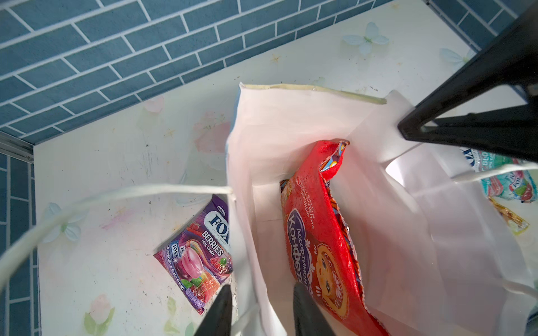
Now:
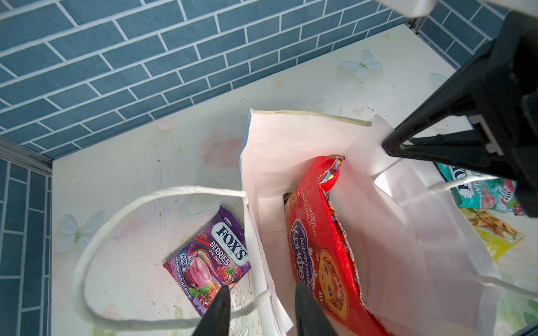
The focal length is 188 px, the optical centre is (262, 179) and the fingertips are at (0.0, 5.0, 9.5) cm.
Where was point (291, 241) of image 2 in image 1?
[287, 231]
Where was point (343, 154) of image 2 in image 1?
[348, 138]
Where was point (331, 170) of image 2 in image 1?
[334, 156]
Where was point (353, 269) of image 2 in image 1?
[356, 269]
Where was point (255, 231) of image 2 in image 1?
[242, 229]
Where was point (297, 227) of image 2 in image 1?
[294, 217]
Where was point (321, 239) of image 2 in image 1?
[319, 232]
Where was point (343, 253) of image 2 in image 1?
[345, 251]
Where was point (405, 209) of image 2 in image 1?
[418, 200]
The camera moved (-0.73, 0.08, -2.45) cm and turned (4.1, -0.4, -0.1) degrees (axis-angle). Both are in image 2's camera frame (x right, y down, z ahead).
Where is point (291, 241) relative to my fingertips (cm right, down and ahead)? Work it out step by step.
In image 1: (287, 231)
Lens distortion: small
Corrected for the turn = (287, 231) rotated by (-4.1, 0.4, 0.1) degrees = (289, 246)
Parallax in y = 246 - 241 = 5 px, too small to triangulate
Estimated depth ≈ 34.5 cm
Right of the camera ≈ 5.2 cm
Down from the camera ≈ 10.6 cm
Offset = (right, down, depth) - fingertips = (5.2, 10.6, 34.5) - (0.0, 5.0, 9.5) = (5.2, 5.6, 25.0) cm
Is that point where the fingertips would close? no
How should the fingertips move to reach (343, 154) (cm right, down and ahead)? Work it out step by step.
In image 1: (348, 138)
Lens distortion: small
Corrected for the turn = (348, 138) rotated by (-4.1, 0.4, 0.1) degrees = (349, 152)
Parallax in x = 349 - 343 = 6 px, too small to triangulate
Estimated depth ≈ 23.3 cm
Right of the camera = (x - centre x) · depth / focal length = (343 - 262) · 23.3 / 188 = 10.0 cm
Down from the camera = (y - centre y) · depth / focal length = (154 - 179) · 23.3 / 188 = -3.1 cm
Offset = (right, down, depth) - fingertips = (10.0, -3.1, 23.3) - (0.0, 5.0, 9.5) = (10.0, -8.1, 13.8) cm
Is that point where the fingertips would close? no
